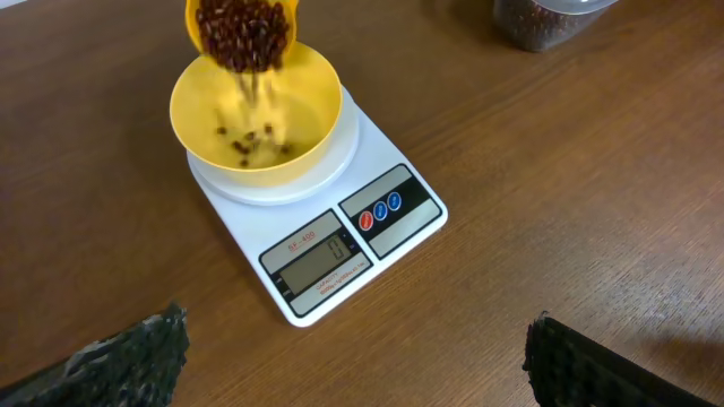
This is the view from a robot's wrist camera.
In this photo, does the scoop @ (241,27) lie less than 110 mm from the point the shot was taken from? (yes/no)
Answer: no
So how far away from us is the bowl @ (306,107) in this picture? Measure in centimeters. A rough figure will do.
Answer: The bowl @ (306,107) sits about 31 cm away.
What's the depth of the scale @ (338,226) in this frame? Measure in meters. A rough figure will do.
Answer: That's 0.29 m.
